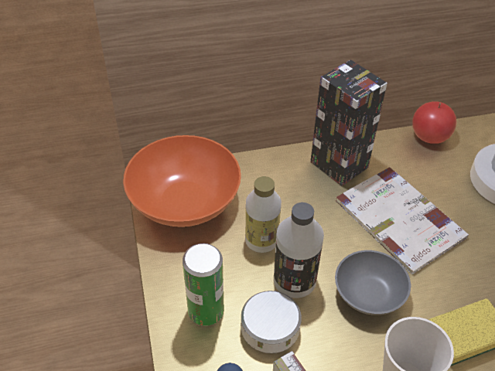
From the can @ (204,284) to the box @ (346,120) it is 35.5 centimetres.
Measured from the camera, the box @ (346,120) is 100.2 centimetres away.
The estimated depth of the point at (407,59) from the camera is 146.9 centimetres.
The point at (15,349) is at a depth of 168.5 centimetres.
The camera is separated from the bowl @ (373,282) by 96.8 centimetres.
